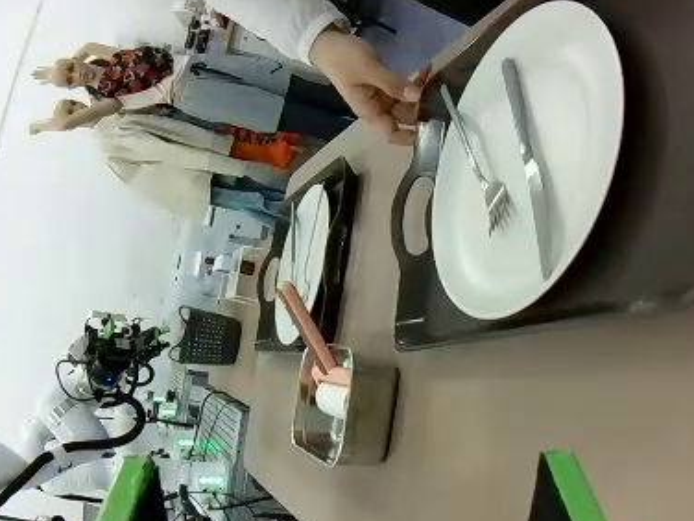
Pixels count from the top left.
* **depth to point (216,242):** 126.7 inches
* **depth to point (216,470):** 86.1 inches
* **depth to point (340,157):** 38.5 inches
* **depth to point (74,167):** 169.7 inches
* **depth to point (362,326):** 31.8 inches
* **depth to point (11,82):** 166.6 inches
